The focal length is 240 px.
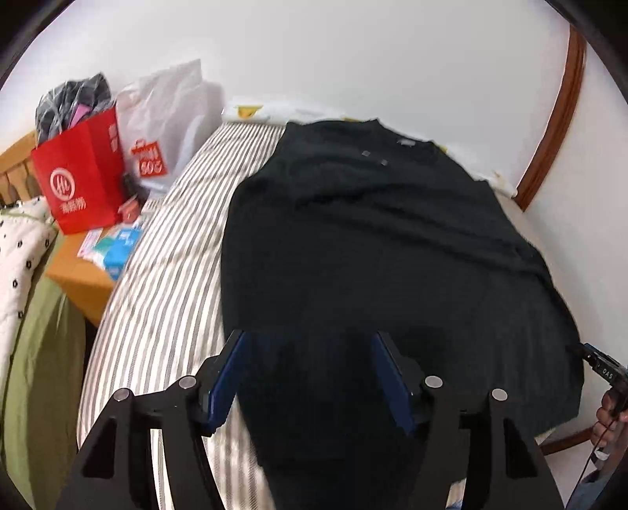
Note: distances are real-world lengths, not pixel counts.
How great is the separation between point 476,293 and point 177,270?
317 mm

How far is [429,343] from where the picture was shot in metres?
0.187

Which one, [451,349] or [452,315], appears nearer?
[451,349]

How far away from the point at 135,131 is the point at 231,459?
56.5 cm

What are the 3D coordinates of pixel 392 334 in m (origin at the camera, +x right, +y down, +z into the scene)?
(0.067, 0.051, 0.187)

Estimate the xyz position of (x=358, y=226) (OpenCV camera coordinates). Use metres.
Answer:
(0.054, -0.051, 0.267)

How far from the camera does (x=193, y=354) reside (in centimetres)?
15.6

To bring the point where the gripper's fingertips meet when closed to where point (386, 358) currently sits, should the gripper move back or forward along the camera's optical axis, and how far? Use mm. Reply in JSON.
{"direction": "back", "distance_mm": 40}

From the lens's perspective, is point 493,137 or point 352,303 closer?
point 352,303

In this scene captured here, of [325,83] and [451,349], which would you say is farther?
[325,83]

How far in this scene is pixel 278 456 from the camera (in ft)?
0.392

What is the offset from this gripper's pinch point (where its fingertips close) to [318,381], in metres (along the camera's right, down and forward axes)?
(0.006, 0.040, 0.025)

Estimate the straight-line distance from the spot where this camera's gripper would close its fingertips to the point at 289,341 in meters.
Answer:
0.046

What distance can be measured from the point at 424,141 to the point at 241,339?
1.976 feet

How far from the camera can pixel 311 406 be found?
0.144 m

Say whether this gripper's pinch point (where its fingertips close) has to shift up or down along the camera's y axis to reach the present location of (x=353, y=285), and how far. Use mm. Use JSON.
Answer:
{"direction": "up", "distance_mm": 24}

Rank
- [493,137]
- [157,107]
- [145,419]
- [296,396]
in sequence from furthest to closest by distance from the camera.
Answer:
[493,137], [157,107], [296,396], [145,419]

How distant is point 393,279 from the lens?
22.6 centimetres

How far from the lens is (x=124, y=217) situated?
1.409ft

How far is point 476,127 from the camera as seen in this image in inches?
18.71

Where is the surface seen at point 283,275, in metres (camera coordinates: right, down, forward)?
(-0.023, 0.003, 0.207)

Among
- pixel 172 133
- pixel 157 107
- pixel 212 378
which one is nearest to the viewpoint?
pixel 212 378

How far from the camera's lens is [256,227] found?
0.234 m

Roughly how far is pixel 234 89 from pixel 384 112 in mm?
363

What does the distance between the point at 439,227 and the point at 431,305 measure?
14.4cm

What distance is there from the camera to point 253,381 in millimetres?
149

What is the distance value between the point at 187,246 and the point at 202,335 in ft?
0.322
